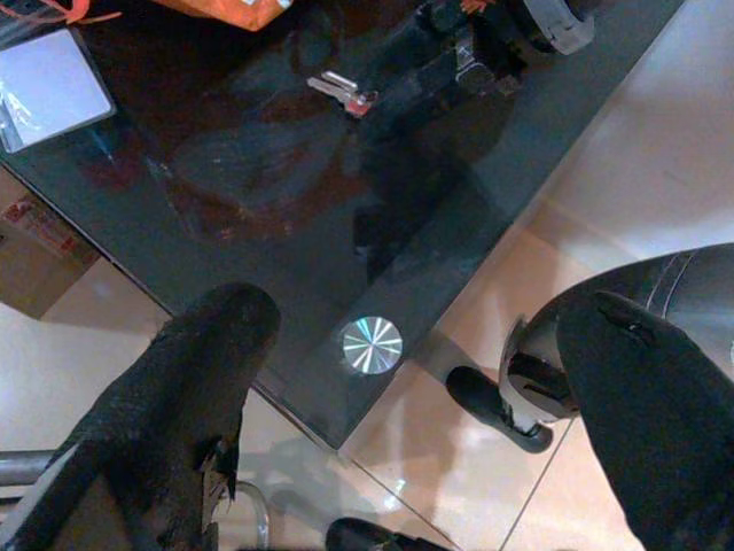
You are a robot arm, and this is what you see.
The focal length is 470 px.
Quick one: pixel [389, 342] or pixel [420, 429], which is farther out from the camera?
pixel [420, 429]
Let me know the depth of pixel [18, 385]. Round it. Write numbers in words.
seventy centimetres
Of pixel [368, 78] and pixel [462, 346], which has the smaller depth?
pixel [368, 78]
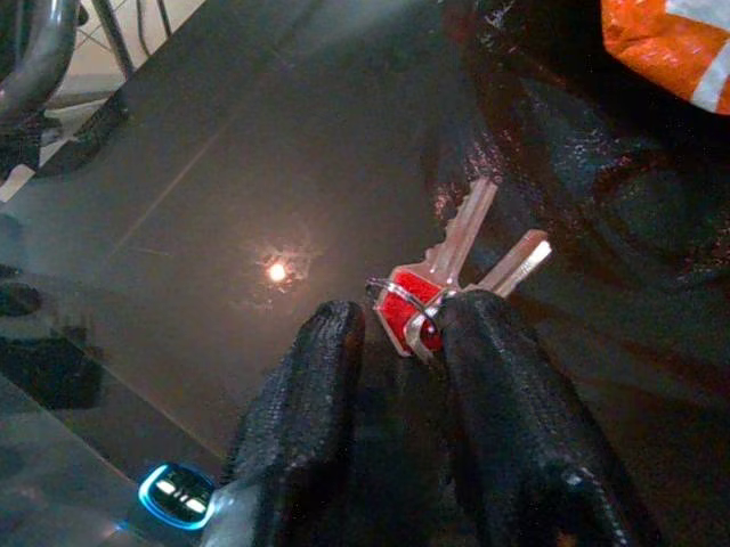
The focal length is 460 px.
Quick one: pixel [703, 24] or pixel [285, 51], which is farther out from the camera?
pixel [285, 51]
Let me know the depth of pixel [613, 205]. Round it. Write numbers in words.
fourteen centimetres
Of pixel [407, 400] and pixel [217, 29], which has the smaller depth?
pixel [407, 400]
